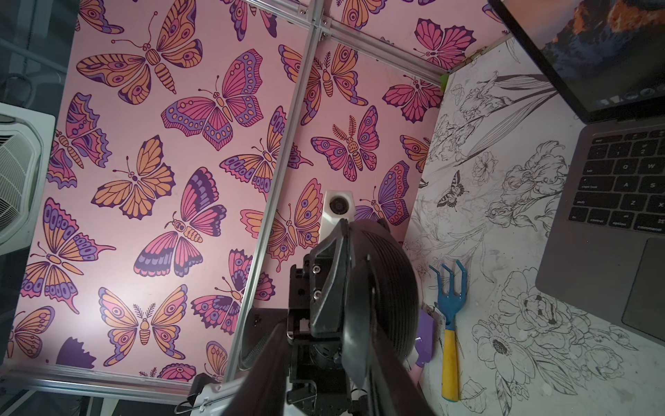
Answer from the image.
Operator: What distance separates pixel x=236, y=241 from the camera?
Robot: 66.5 cm
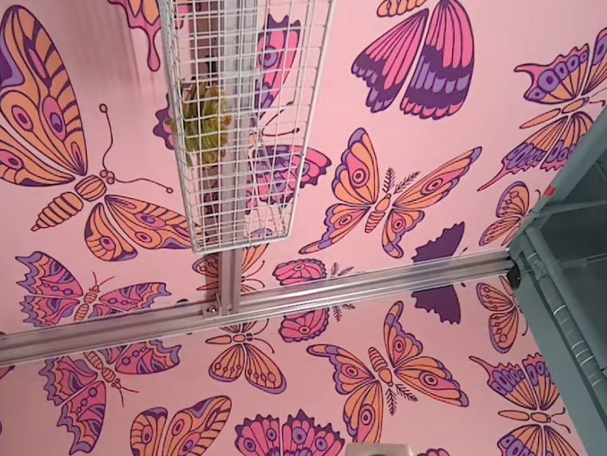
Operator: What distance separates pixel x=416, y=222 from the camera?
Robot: 86.1 cm
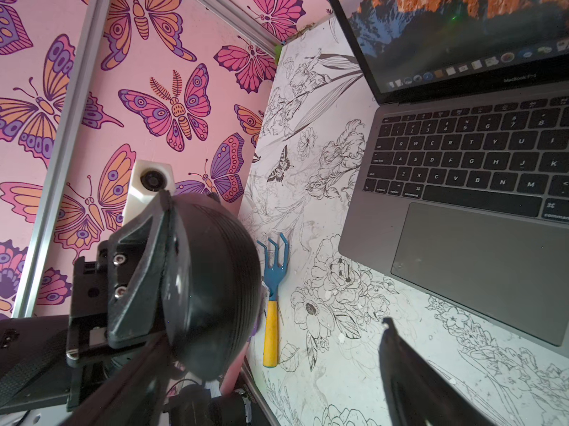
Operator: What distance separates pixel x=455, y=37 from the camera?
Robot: 23.8 cm
